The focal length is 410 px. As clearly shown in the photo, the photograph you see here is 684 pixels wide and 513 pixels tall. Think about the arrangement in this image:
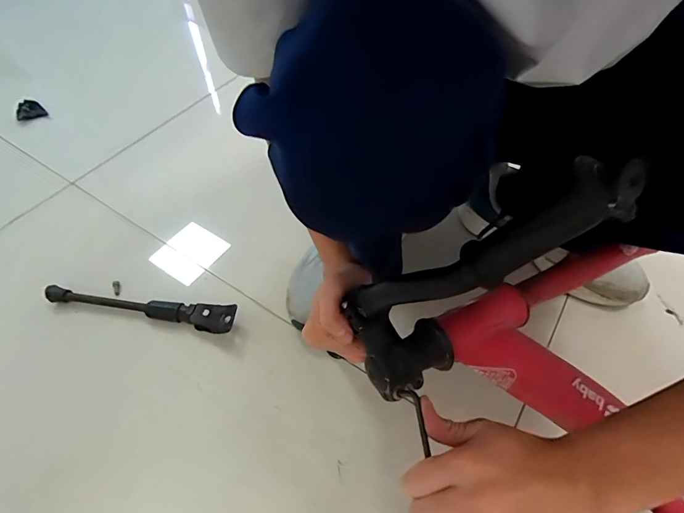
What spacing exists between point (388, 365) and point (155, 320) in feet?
1.209

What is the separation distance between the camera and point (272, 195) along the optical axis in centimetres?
118.1

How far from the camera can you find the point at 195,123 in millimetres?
949

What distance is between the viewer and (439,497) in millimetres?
280

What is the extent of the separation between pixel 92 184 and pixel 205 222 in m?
0.307

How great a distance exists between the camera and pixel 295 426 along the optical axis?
493mm

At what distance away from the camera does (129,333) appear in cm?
55.5

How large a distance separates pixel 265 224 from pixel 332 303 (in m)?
0.872

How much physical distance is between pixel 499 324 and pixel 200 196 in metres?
0.824

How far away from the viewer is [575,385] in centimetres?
36.8

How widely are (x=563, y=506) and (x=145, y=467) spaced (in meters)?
0.426

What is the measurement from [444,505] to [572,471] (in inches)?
3.43

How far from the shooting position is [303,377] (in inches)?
20.66

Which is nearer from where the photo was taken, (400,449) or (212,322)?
(400,449)

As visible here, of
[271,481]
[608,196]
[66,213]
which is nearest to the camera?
[608,196]

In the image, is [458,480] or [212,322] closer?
[458,480]

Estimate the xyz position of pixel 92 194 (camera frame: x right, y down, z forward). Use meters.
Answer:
(-0.460, -0.114, 0.758)

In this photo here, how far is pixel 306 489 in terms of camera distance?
0.452 m

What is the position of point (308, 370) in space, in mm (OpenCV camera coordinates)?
(-43, 147, 529)

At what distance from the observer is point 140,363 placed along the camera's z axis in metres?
0.535

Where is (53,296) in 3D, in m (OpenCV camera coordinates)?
(-0.403, 0.056, 0.577)

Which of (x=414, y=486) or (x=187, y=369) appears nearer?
(x=414, y=486)

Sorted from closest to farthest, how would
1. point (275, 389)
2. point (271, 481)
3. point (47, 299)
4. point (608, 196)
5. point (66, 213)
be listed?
1. point (608, 196)
2. point (271, 481)
3. point (275, 389)
4. point (47, 299)
5. point (66, 213)
